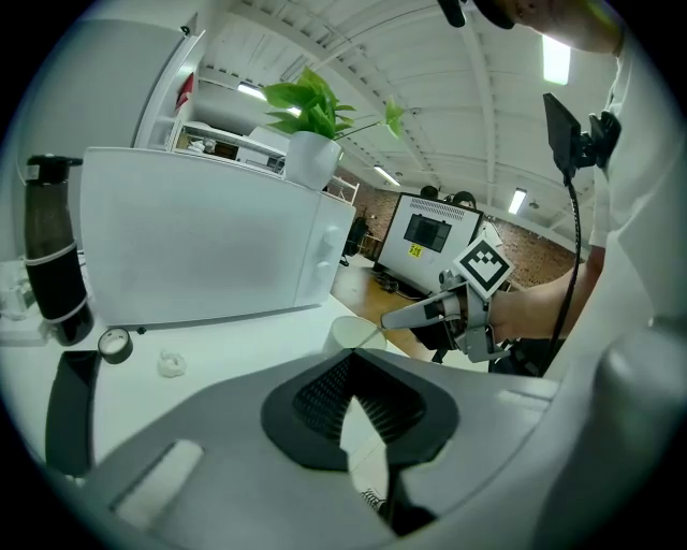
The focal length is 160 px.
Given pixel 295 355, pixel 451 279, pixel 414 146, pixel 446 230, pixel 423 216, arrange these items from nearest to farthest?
pixel 451 279 < pixel 295 355 < pixel 446 230 < pixel 423 216 < pixel 414 146

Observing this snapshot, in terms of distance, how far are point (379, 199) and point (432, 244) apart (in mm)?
4291

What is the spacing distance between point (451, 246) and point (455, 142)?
294.4 centimetres

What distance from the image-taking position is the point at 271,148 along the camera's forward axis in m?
2.509

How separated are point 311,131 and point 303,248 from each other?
20.5 cm

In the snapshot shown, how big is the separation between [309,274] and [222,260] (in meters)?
0.168

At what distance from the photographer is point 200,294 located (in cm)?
20.2

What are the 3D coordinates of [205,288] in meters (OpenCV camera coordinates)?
(-0.219, 0.022, 0.205)

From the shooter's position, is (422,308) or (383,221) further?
(383,221)

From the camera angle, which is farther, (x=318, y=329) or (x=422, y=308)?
(x=318, y=329)

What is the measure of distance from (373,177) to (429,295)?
192.44 inches

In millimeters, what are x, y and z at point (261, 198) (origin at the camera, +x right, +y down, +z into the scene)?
(-124, -111, 208)

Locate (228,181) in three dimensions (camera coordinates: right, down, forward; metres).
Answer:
(-0.156, -0.123, 0.168)

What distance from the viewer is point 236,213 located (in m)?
0.195

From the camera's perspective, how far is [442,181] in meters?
3.592

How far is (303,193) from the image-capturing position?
248 millimetres

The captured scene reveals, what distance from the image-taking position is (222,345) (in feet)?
0.681

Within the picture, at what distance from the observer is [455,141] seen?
1.998 meters

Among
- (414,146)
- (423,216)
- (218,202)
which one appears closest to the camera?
(218,202)

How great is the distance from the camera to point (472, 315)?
0.578 feet

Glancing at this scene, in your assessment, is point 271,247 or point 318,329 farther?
point 318,329

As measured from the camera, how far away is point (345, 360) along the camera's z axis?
99 millimetres

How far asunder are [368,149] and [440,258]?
4193 millimetres
